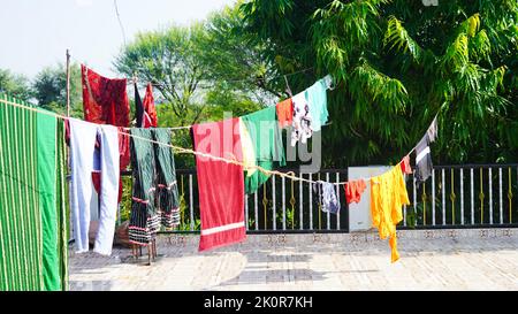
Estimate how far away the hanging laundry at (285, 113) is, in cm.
777.7
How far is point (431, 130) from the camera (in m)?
7.180
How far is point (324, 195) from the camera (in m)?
6.746
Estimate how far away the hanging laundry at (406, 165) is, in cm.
677.7
